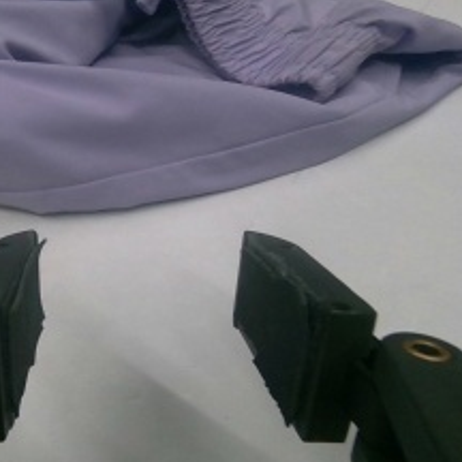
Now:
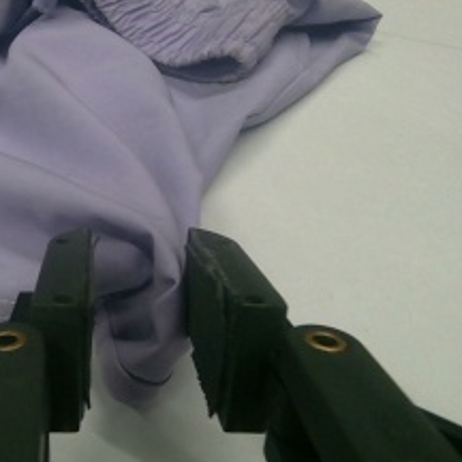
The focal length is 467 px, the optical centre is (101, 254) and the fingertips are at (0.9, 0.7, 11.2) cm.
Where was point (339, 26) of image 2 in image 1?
[439, 57]
